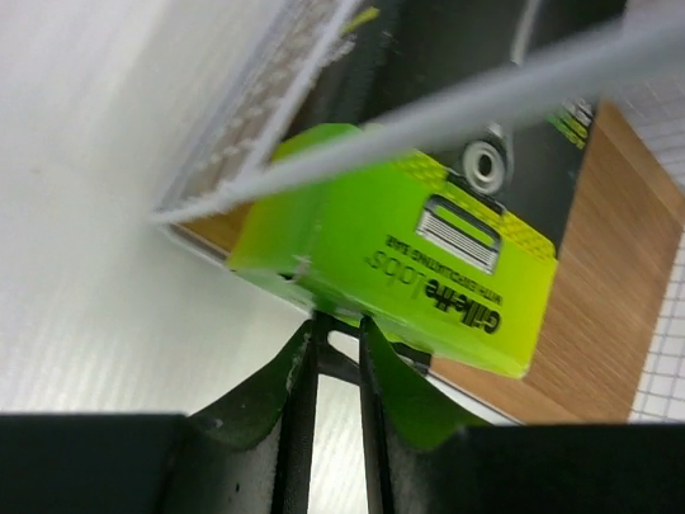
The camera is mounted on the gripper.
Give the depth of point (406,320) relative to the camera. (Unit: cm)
13.6 cm.
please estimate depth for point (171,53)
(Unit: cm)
17.3 cm.
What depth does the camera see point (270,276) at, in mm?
136 mm.
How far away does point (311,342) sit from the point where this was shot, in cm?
12.3 cm.
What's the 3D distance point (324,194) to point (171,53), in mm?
87 mm.
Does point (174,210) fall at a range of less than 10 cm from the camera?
No.
